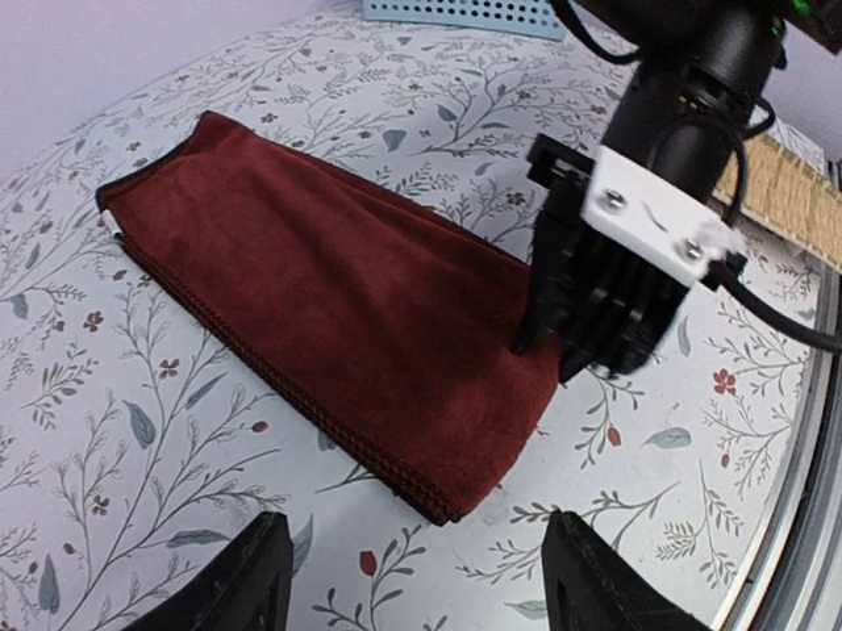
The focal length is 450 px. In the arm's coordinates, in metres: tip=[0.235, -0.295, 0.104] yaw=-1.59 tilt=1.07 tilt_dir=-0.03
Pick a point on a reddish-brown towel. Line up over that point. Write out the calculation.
Reddish-brown towel: at (370, 308)
Spot straight below the gripper: (412, 561)
Error right in the image ≈ -0.023 m
Error up in the image ≈ 0.124 m
Image right, in the arm's axes = (cos(yaw), sin(yaw)) = (cos(-1.59), sin(-1.59)) = (-0.019, -1.000)
Image up, in the arm's axes = (-sin(yaw), cos(yaw)) = (1.000, -0.019)
Move = error right * image right + error up * image up = -0.023 * (-0.019, -1.000) + 0.124 * (1.000, -0.019) = (0.124, 0.021) m
Goal = tip + move = (0.235, -0.295) + (0.124, 0.021) = (0.359, -0.274) m
Length of the move = sqrt(0.124^2 + 0.021^2) = 0.126 m
Lined up already (within 0.02 m)? 0.126 >= 0.02, so no
